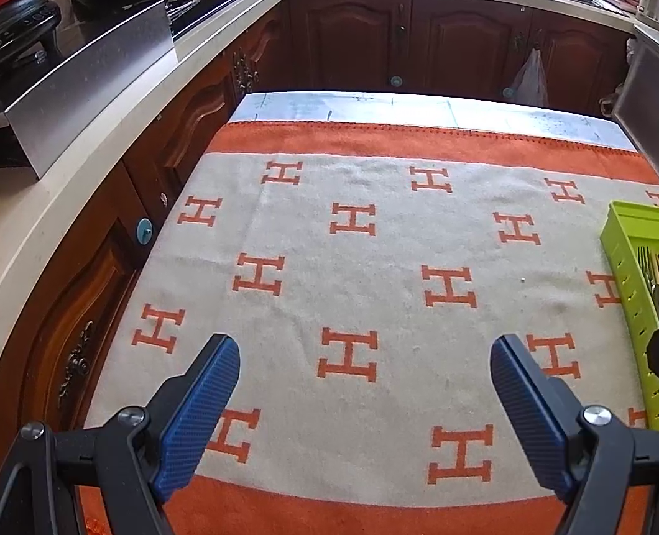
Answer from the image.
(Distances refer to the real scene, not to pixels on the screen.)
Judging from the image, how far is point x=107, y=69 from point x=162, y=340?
35.8 cm.
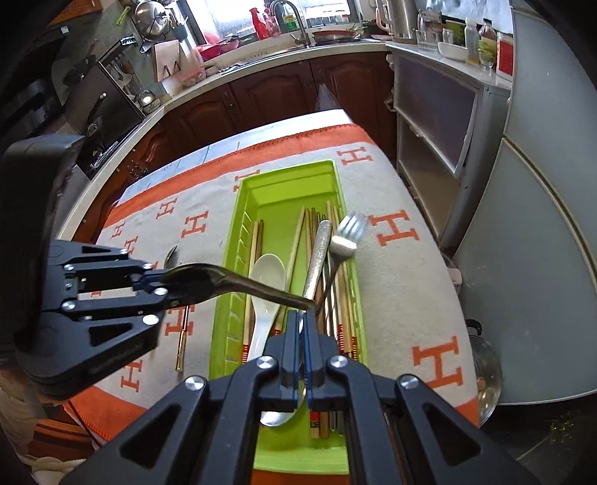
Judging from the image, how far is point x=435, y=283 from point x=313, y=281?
11.9 cm.
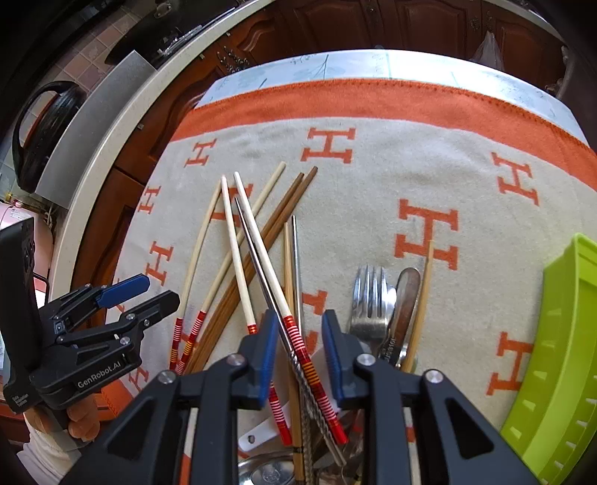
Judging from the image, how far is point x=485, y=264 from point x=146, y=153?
53.1 cm.
